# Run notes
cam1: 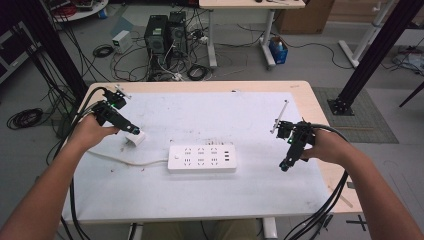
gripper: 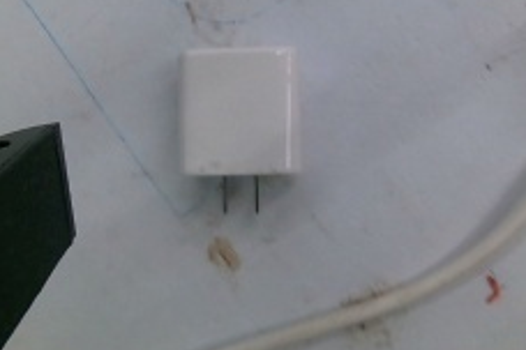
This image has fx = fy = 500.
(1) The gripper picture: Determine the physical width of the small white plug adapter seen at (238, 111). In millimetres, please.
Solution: 44
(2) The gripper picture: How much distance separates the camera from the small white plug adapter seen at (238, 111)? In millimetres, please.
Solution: 189
